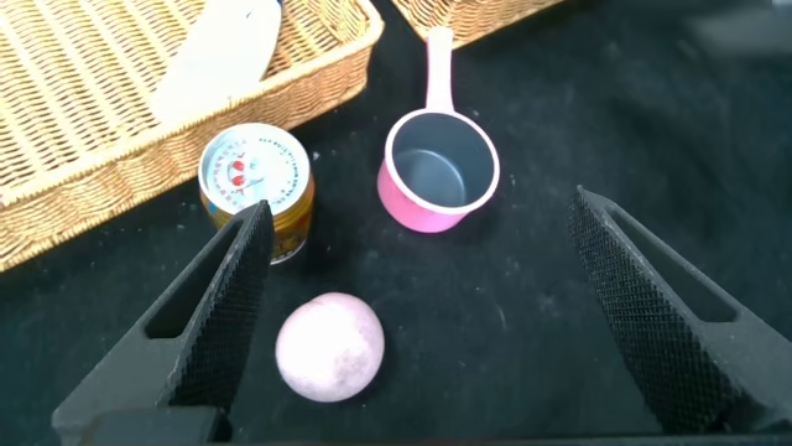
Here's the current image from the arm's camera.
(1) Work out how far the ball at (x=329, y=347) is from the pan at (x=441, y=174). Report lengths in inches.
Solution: 7.1in
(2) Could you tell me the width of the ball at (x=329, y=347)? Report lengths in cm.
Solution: 6.7cm
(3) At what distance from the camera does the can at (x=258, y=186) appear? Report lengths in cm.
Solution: 22.4cm
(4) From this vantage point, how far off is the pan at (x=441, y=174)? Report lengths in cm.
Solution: 34.9cm
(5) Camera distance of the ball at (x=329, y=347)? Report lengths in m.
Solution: 0.238m
